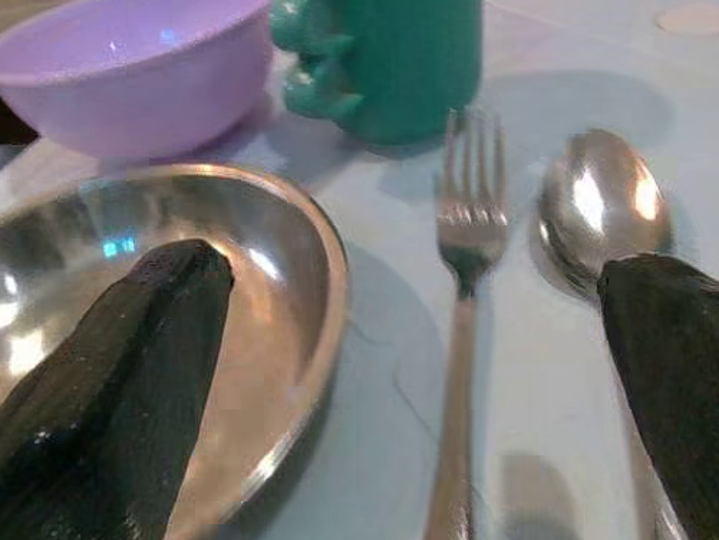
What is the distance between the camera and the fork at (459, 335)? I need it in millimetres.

172

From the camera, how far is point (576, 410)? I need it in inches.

5.9

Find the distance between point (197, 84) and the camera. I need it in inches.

9.3

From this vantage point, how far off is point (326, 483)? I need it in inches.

5.8

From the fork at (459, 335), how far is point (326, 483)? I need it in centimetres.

5.6

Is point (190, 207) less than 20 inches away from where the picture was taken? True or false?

true

